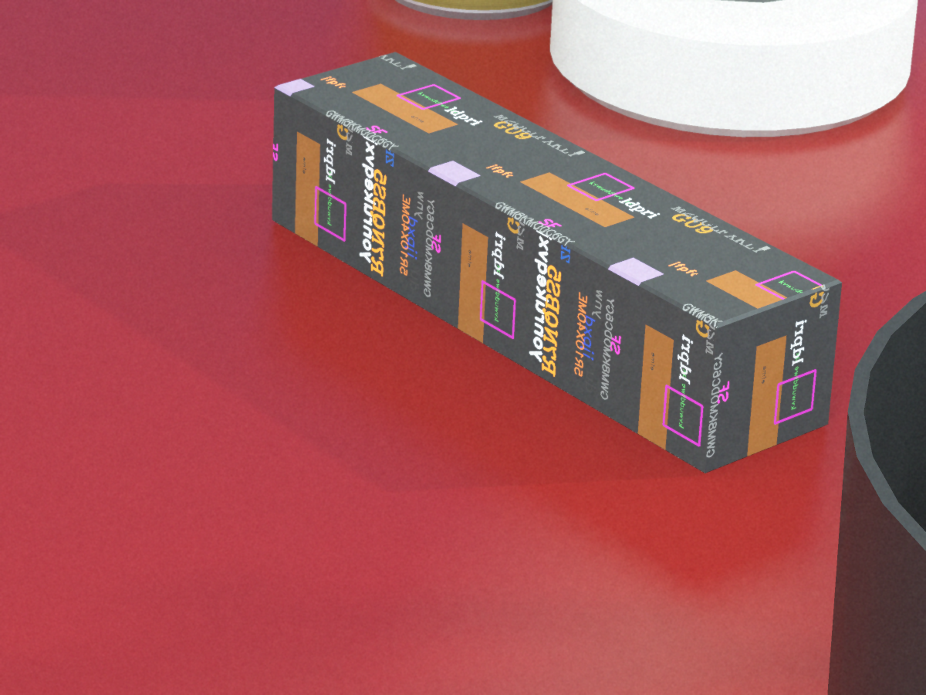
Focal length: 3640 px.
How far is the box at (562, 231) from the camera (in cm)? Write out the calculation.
True size: about 5.9 cm
Endpoints: (500, 353), (601, 157)
Size in the image = sqrt((601 - 500)^2 + (353 - 157)^2) = 220 px
Depth = focal length * true size / size in the image = 3640 * 5.9 / 220 = 97.6 cm
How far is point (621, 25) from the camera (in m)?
1.072
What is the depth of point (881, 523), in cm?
65.5
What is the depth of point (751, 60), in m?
1.062
